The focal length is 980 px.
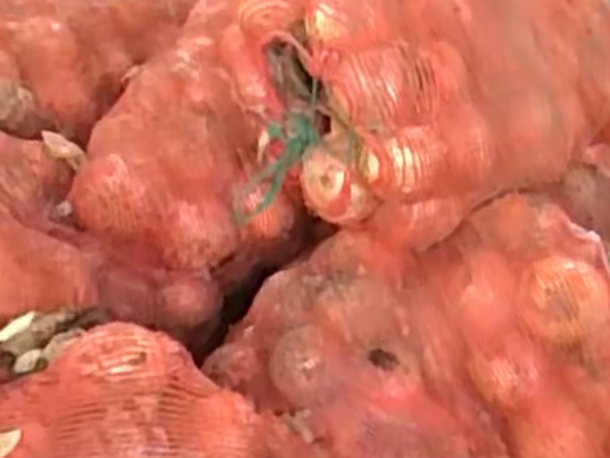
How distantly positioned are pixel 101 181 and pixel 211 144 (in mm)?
126

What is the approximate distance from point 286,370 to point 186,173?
0.292 m

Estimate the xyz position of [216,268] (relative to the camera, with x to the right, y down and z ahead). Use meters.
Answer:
(-0.105, 0.047, 1.193)

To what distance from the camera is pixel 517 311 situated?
3.010 feet

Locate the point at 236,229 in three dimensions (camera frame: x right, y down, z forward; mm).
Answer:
(-77, 1, 1133)

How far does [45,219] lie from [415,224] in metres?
0.421

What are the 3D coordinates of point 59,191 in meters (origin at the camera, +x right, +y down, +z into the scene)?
(-0.276, -0.043, 1.135)

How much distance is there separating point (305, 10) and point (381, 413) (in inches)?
15.46

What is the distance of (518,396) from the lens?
91.9 cm

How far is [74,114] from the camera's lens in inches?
52.77

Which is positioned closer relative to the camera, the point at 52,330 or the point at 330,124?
the point at 52,330

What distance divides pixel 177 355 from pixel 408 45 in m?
0.366

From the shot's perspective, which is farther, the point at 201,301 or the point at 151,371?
the point at 201,301

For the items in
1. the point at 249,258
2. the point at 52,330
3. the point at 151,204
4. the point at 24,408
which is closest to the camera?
the point at 24,408

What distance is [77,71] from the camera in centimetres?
136.1

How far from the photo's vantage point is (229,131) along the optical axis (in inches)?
44.13

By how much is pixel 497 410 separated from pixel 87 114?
2.332 feet

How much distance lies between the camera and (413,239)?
98.5 cm

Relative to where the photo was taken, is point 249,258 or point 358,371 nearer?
point 358,371

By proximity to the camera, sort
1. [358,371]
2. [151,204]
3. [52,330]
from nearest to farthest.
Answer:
[52,330] → [358,371] → [151,204]

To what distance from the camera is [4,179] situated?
1.104 meters

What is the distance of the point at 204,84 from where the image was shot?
119.5cm

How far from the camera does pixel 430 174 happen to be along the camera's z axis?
2.986ft
